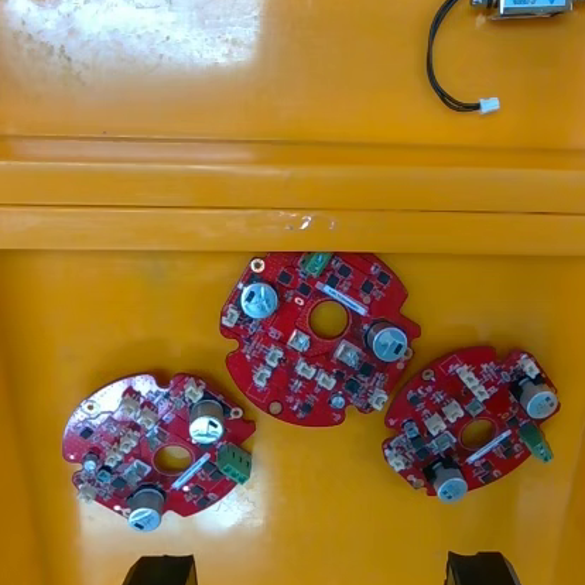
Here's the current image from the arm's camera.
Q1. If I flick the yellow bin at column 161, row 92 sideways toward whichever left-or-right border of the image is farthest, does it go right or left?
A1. right

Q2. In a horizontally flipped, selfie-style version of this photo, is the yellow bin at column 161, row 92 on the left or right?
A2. right

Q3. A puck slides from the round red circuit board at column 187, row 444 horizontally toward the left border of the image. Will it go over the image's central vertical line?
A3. no

